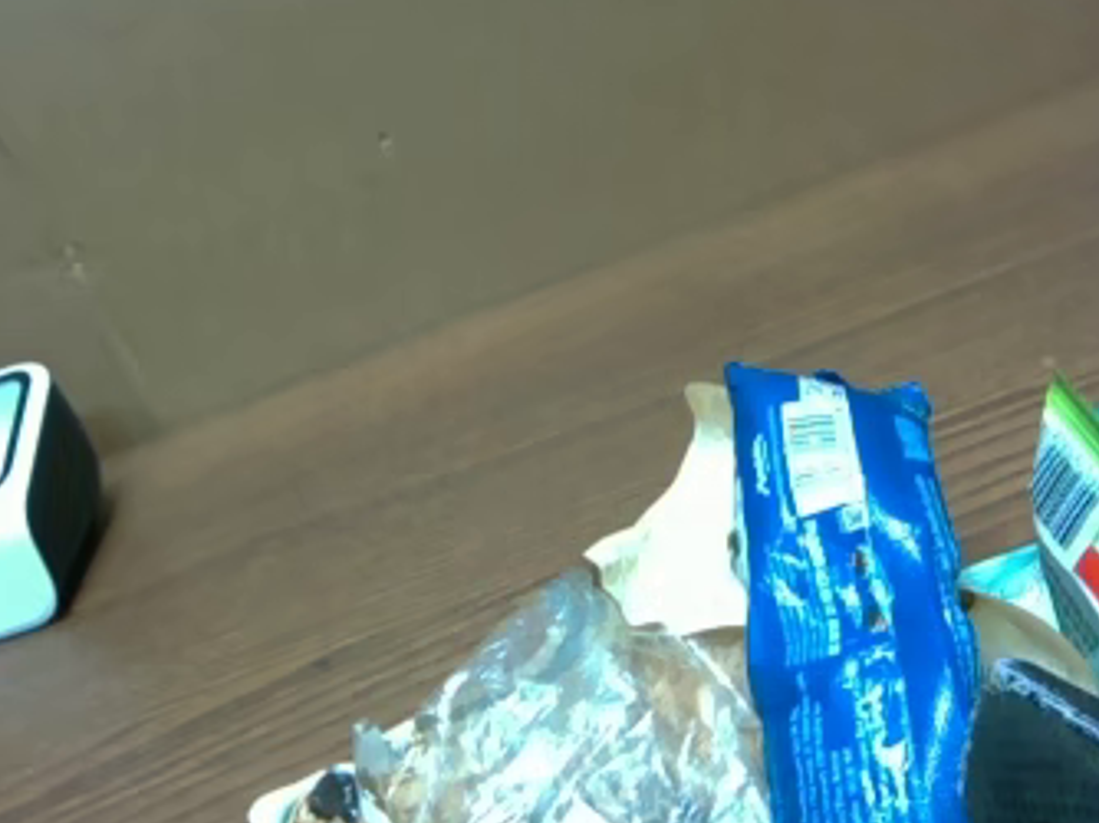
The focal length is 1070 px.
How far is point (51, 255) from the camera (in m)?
0.618
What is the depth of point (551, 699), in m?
0.283
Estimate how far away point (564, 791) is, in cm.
26.5
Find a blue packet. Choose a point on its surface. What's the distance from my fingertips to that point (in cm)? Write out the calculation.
Where the fingertips would meet: at (441, 716), depth: about 9.5 cm
Blue packet: at (860, 637), depth: about 24.3 cm
Ahead = object depth - fingertip depth = 24.3 - 9.5 = 14.8 cm
Right of the fingertips: about 9.6 cm
Down from the fingertips: about 3.7 cm
Straight-line distance = sqrt(ahead^2 + right^2 + down^2) = sqrt(14.8^2 + 9.6^2 + 3.7^2) = 18.0 cm
